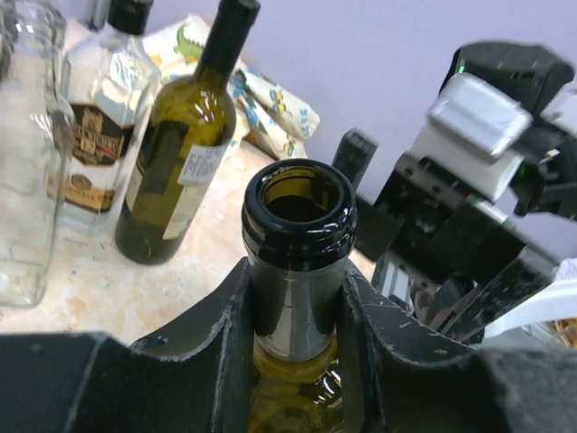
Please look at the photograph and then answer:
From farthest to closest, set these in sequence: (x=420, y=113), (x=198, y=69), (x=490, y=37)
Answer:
(x=420, y=113), (x=490, y=37), (x=198, y=69)

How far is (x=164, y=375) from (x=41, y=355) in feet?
0.05

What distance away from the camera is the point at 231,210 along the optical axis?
57.0 cm

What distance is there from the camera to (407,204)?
258 millimetres

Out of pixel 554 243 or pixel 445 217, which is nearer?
pixel 445 217

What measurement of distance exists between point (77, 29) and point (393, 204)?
72.6 cm

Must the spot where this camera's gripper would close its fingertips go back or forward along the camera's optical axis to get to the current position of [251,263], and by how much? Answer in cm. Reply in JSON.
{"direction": "back", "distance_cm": 4.8}

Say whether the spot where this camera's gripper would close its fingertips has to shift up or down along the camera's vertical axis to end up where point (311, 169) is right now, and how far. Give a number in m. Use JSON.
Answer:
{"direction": "up", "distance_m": 0.032}

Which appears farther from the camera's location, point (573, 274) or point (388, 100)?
point (388, 100)

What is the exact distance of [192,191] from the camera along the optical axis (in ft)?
1.22

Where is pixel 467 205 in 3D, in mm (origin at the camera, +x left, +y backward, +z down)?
(-103, -221, -6)

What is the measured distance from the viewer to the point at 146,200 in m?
0.38

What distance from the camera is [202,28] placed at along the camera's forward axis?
68.9 centimetres

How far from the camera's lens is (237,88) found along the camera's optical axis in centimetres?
66.7

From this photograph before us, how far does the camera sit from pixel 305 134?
69.6 cm

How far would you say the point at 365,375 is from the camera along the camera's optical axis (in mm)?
76

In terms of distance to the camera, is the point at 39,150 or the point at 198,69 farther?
the point at 198,69

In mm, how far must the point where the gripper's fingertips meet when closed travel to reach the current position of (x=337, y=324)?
34

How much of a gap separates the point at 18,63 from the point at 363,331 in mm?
235

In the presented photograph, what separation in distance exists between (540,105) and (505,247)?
0.340 feet

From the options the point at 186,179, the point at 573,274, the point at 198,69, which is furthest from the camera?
the point at 573,274

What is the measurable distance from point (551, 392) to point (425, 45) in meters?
0.68

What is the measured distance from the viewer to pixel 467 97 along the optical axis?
184 millimetres

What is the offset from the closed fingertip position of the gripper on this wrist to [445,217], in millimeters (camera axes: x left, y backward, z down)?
(-95, -90, -18)

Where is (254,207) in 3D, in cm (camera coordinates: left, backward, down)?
(0.8, -9.2, -0.2)

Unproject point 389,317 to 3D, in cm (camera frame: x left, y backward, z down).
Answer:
(-2.3, -8.9, 2.3)

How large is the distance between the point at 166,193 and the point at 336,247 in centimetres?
30.5
